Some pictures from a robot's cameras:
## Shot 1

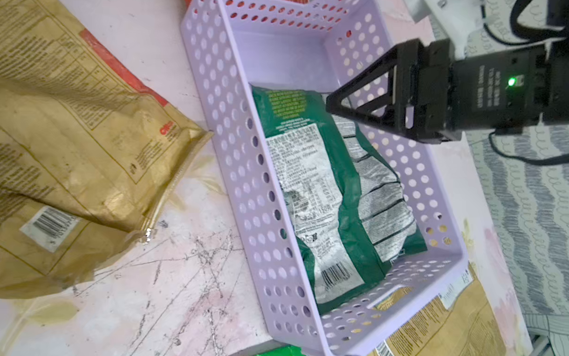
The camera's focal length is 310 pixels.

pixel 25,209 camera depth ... 174 millimetres
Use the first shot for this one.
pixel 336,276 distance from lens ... 352 millimetres
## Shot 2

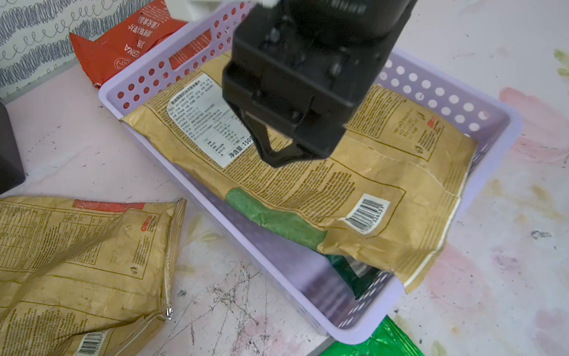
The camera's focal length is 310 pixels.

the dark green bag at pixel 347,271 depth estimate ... 320 millimetres
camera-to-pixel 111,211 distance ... 337 millimetres
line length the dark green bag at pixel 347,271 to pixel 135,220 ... 224 millimetres
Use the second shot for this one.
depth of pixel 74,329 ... 258 millimetres
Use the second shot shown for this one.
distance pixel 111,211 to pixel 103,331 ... 130 millimetres
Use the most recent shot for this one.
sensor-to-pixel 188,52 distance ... 393 millimetres
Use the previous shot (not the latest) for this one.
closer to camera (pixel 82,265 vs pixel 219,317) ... pixel 82,265
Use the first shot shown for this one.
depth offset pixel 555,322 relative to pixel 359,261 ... 318 millimetres
